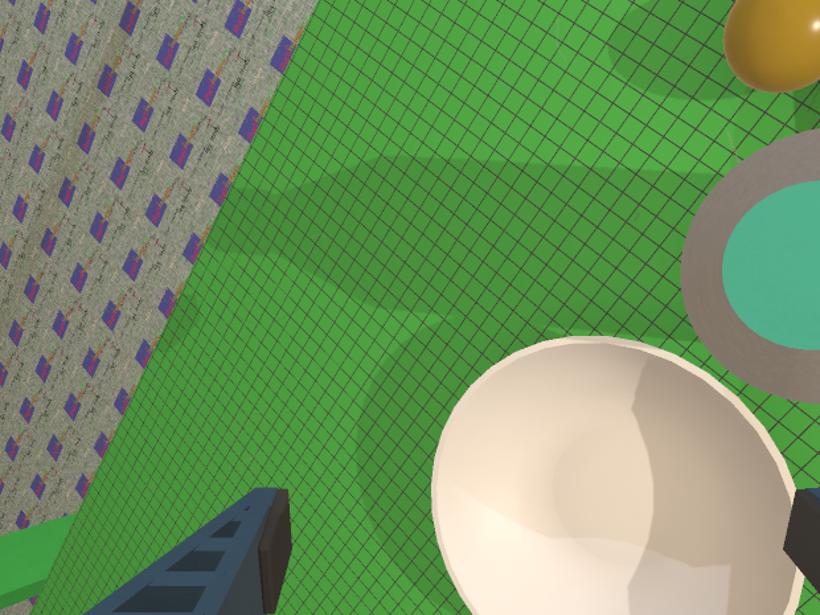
lateral and vertical gripper move to the ball seen at (787,41) ... 10.7 cm right / 8.4 cm up
the bottle seen at (799,267) up/down offset (gripper frame) ... 3.8 cm up
depth reading for the ball seen at (787,41) ... 24.2 cm
range to the bowl seen at (616,521) from gripper tips ... 22.6 cm
